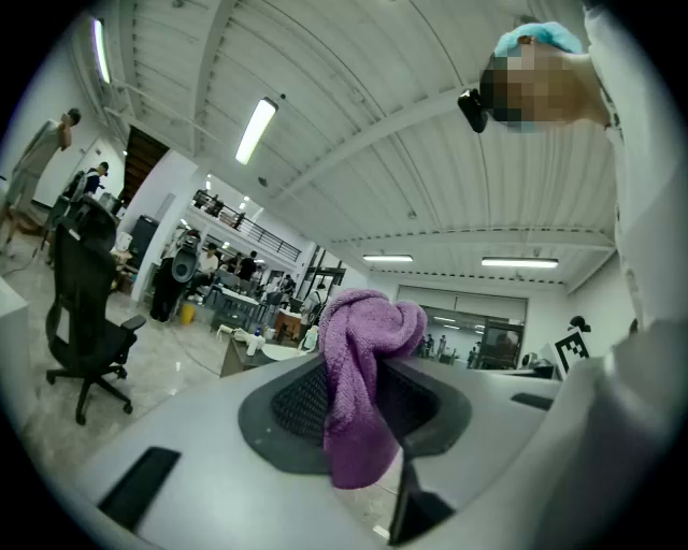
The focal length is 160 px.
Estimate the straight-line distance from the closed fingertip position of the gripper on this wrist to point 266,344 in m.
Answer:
1.27

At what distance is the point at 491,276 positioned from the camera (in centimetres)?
309.6

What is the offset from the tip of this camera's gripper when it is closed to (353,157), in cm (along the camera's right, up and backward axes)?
(8.3, 149.5, -167.4)

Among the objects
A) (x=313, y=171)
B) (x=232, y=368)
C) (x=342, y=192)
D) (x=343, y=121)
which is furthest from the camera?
(x=342, y=192)

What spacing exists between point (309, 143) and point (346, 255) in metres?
3.20

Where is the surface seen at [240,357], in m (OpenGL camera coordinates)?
(-0.587, -0.476, -0.747)

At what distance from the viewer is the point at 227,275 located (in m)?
3.29

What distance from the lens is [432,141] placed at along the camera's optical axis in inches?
48.83

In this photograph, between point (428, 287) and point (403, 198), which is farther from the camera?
point (428, 287)

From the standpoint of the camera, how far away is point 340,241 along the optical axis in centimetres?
436.4

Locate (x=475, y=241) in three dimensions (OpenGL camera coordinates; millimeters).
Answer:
(2016, 480, -2103)

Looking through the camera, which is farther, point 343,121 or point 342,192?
point 342,192

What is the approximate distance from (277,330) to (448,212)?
3.97 meters

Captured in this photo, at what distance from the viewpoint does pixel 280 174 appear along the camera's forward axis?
8.020ft

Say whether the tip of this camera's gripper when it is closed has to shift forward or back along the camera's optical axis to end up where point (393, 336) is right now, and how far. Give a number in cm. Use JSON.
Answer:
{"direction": "back", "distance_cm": 2.2}

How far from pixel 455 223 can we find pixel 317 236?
3.13m

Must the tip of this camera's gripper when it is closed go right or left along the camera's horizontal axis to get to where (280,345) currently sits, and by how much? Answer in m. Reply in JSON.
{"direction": "left", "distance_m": 0.555}

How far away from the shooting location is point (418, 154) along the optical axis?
4.744 ft

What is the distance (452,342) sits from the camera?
3634mm

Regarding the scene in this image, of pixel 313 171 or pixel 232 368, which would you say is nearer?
pixel 232 368

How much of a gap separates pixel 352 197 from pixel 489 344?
14.192 feet

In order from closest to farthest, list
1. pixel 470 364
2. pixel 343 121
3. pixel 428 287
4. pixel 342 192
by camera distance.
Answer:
pixel 343 121
pixel 342 192
pixel 470 364
pixel 428 287

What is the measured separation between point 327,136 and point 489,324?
15.893 feet

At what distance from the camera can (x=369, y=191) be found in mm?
2289

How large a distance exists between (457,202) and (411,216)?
78.0cm

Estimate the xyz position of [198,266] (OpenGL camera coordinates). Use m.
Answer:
(-3.095, 0.106, -2.708)

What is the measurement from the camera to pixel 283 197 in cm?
279.1
